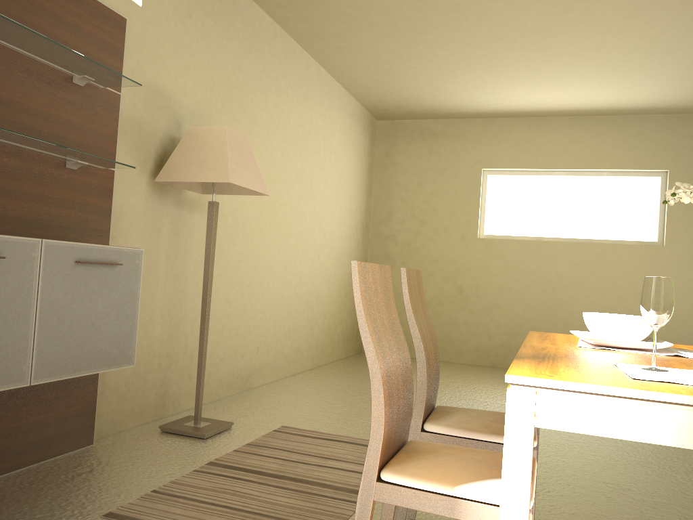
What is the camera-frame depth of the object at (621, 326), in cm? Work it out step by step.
Edges: (585, 323), (652, 329)
Real size parallel to the image plane ≈ 23.3 cm
Apparent size = sqrt((652 - 585)^2 + (329 - 323)^2) = 67 px
Focal length ≈ 600 px
Depth = focal length * real size / apparent size = 600 * 23.3 / 67 = 208.7 cm
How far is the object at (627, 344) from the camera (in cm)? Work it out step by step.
Edges: (571, 333), (672, 346)
Real size parallel to the image plane ≈ 35.1 cm
Apparent size = sqrt((672 - 571)^2 + (346 - 333)^2) = 102 px
Depth = focal length * real size / apparent size = 600 * 35.1 / 102 = 206.5 cm
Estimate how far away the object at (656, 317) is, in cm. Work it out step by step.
Edges: (656, 276), (656, 371)
Real size parallel to the image plane ≈ 23.6 cm
Apparent size = 371 - 276 = 95 px
Depth = focal length * real size / apparent size = 600 * 23.6 / 95 = 149.1 cm
